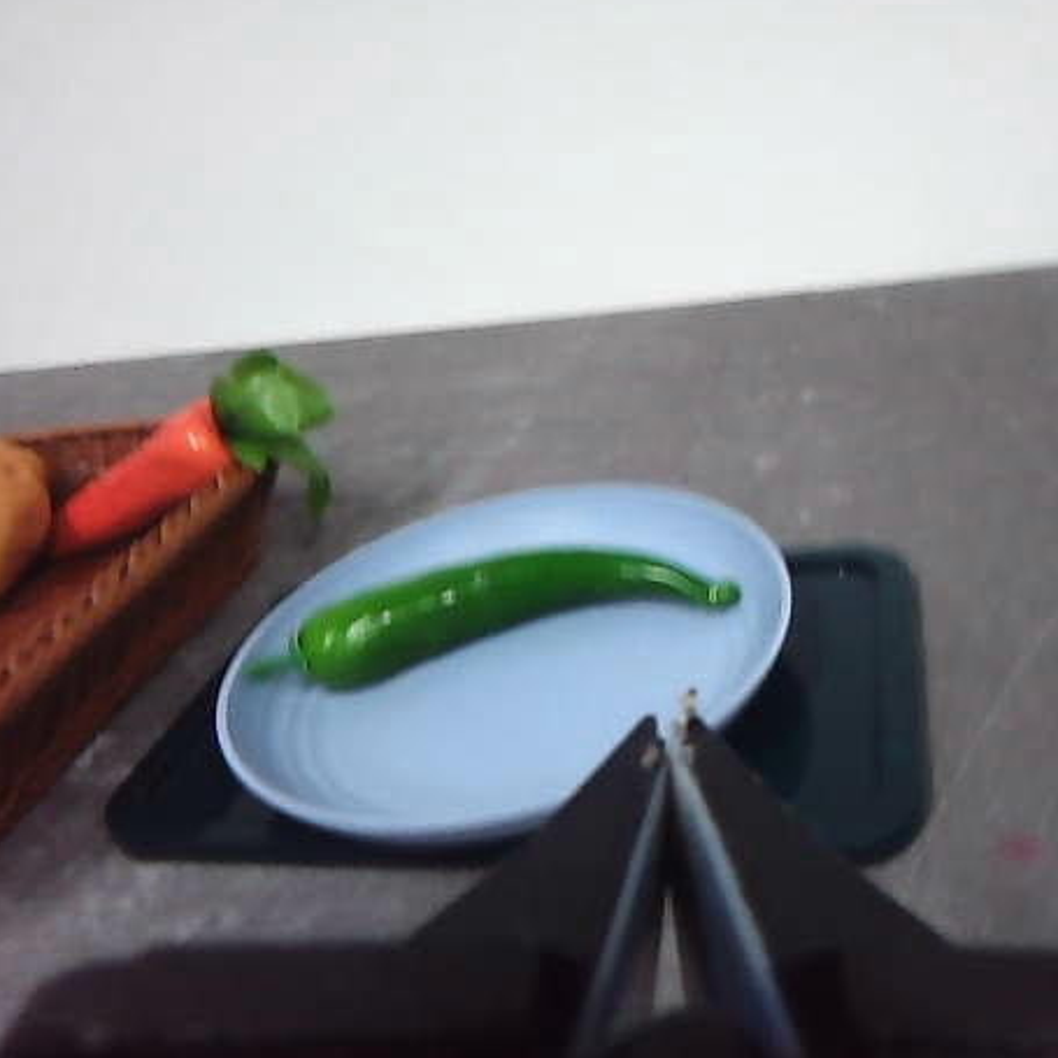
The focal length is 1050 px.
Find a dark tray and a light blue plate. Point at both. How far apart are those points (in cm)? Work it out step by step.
Dark tray: at (828, 731), depth ≈ 33.6 cm
Light blue plate: at (456, 752), depth ≈ 35.1 cm
Difference in the image plane ≈ 12.3 cm
Depth difference = 35.1 - 33.6 = 1.5 cm
Distance = sqrt(difference in the image plane^2 + depth difference^2) = sqrt(12.3^2 + 1.5^2) = 12.4 cm
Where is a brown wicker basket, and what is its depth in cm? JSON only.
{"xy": [12, 689], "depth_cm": 32.7}
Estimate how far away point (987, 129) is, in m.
0.665
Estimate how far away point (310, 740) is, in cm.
36.2
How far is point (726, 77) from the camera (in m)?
0.674
